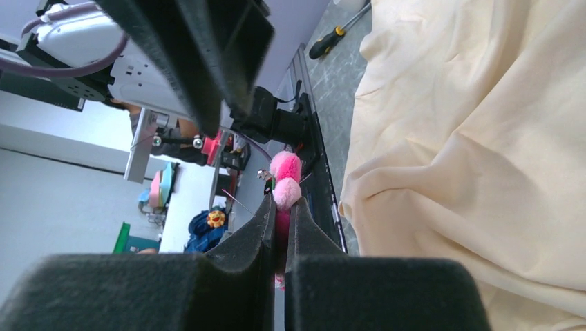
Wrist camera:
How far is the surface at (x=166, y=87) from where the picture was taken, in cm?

It's 47.4 cm away.

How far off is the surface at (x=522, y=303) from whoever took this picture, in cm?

Close to 19.0 cm.

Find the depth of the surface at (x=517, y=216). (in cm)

Maybe 20.4 cm.

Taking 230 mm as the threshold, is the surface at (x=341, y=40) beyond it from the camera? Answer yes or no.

yes

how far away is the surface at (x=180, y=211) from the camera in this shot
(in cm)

The depth is 273.6 cm.

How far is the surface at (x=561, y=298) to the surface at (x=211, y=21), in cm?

Approximately 23.3 cm.

